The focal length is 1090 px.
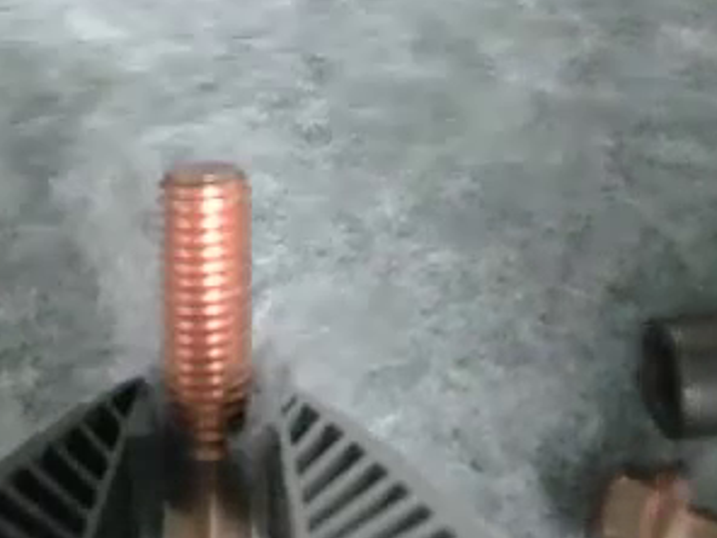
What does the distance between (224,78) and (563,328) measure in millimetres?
66

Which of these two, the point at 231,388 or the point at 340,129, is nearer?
the point at 231,388

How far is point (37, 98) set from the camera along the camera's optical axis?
17.5 cm

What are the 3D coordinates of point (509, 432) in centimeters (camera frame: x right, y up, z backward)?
(2.2, -2.4, -16.8)

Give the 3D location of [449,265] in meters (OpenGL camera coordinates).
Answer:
(0.014, 0.001, -0.173)

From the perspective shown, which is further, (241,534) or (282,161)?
(282,161)

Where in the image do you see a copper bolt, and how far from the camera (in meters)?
[202,272], 0.120 meters

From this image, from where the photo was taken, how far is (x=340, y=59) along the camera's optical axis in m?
0.18

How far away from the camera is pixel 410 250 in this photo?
0.568 ft

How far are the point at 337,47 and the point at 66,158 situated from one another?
0.05m

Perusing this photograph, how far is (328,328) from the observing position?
6.68 inches

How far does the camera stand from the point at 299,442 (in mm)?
120

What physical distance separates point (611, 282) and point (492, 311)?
0.061 feet

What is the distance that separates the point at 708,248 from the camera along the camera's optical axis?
0.579ft

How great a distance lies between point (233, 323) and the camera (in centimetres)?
12.3

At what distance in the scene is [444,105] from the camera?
0.18 metres

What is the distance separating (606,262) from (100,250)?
7.9cm
